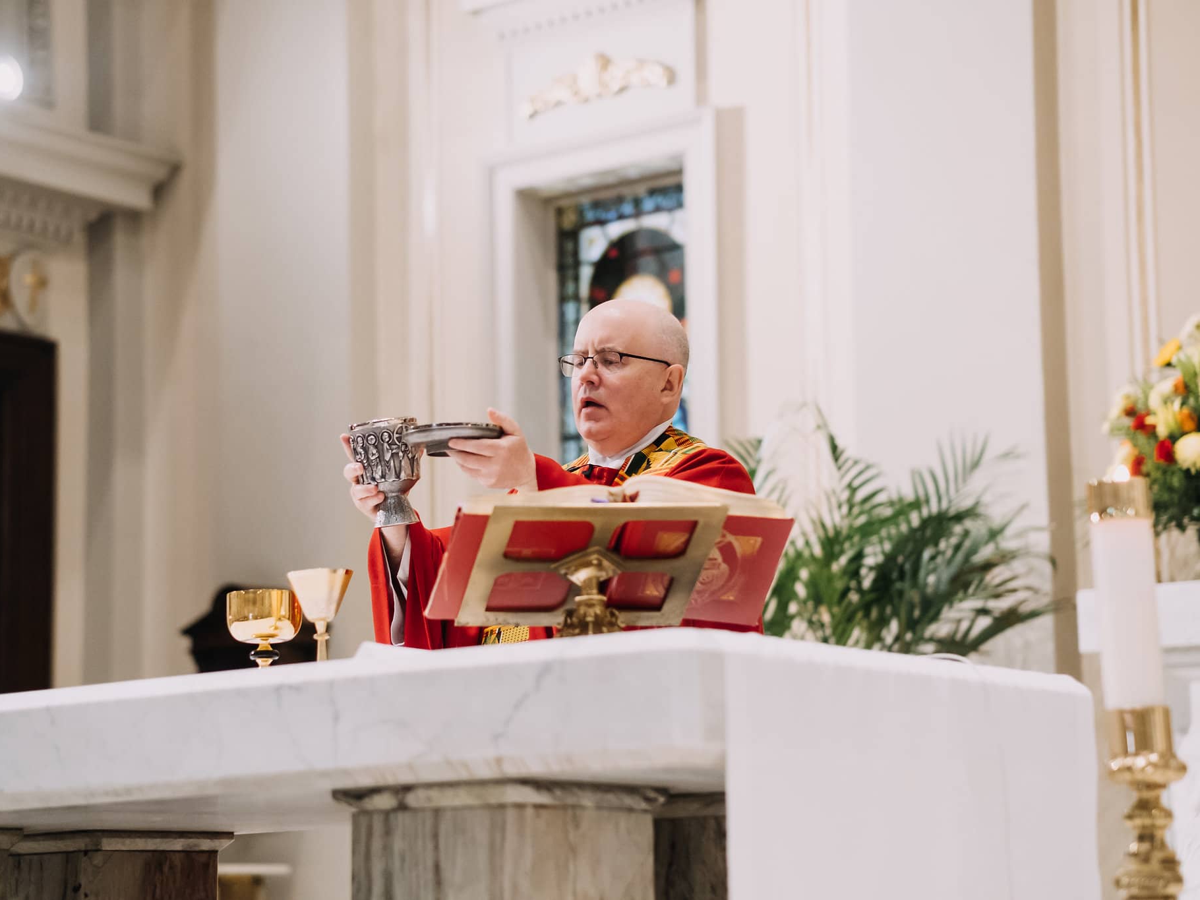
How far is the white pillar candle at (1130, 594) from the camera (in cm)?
362.1
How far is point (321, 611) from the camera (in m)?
5.250
